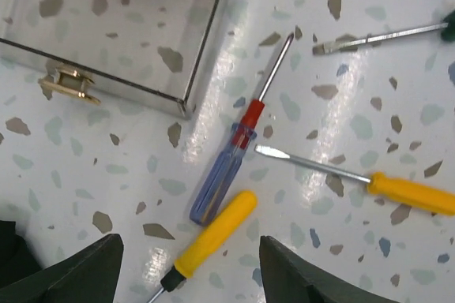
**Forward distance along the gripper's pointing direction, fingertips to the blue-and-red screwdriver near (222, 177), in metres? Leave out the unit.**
0.08

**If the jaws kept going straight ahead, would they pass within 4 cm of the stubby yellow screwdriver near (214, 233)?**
no

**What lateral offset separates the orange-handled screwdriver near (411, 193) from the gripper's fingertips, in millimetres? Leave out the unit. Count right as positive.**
164

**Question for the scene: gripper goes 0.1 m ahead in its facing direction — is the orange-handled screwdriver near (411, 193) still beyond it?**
no

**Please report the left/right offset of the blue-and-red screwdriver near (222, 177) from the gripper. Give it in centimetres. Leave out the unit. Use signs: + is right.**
2

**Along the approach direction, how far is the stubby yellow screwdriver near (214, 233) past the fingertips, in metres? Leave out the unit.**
0.05

